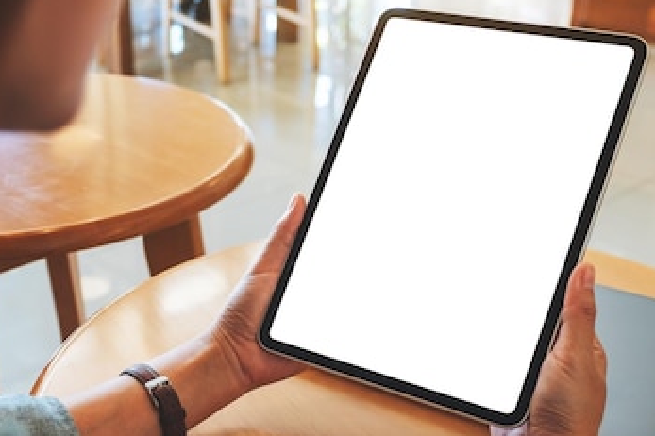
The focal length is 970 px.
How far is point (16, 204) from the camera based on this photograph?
108 centimetres

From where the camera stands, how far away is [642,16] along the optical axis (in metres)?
4.00

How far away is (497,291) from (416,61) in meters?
0.20

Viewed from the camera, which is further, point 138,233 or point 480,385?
point 138,233

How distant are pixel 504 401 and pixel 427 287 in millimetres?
101

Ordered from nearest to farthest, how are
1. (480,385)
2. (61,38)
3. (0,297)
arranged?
(61,38) → (480,385) → (0,297)

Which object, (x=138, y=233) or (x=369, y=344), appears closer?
(x=369, y=344)

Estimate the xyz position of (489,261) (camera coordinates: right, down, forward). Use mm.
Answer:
(115, 31, 685)

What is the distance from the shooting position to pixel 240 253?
0.96 metres

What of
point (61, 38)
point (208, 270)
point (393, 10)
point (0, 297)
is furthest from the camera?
point (0, 297)

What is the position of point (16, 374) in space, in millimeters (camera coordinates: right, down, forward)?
(-578, 290, 1766)

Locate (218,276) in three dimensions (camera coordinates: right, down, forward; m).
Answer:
(-0.10, 0.06, 0.92)

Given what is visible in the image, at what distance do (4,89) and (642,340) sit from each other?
2.05ft

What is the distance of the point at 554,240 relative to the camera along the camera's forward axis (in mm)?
676

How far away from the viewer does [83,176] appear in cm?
116

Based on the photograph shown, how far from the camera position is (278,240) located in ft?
2.49

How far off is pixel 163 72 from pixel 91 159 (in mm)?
2536

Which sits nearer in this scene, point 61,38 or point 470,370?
point 61,38

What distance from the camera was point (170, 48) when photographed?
157 inches

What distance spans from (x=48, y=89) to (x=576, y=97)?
464 millimetres

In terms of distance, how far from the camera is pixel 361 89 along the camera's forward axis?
2.52 feet

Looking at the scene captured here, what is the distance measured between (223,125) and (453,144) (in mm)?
650

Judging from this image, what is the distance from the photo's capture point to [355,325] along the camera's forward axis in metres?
0.71
